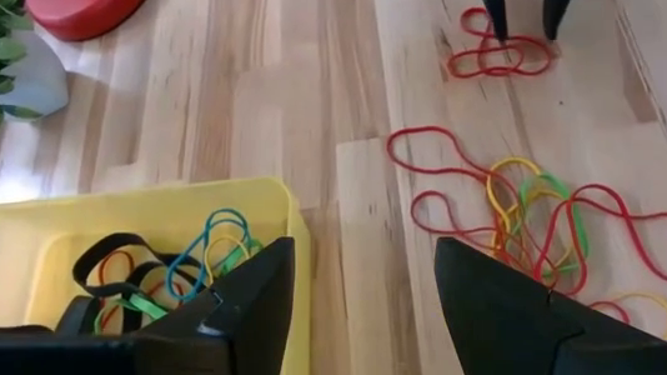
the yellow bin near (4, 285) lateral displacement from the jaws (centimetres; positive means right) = -27
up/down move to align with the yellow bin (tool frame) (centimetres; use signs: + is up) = -12
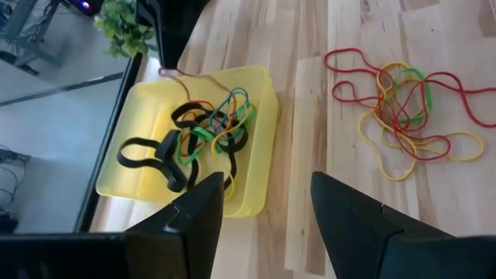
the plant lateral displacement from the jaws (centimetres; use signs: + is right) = -22
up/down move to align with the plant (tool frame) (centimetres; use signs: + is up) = 8
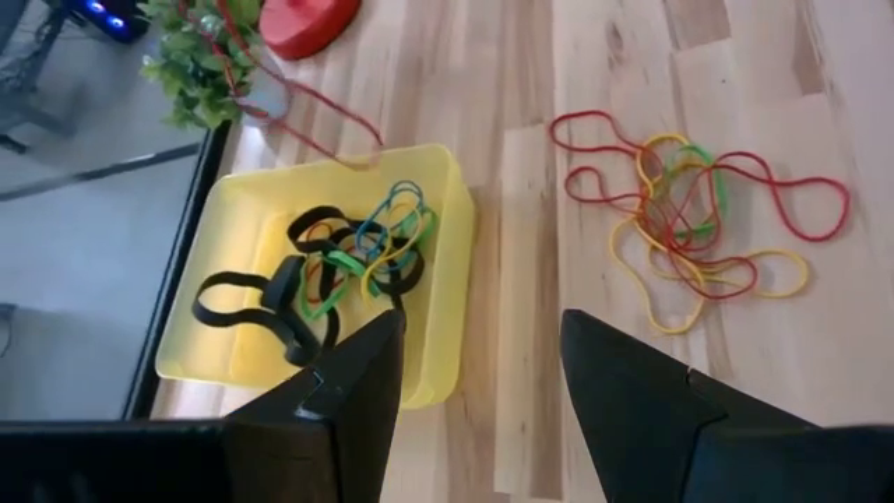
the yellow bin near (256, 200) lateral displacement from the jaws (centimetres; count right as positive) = -21
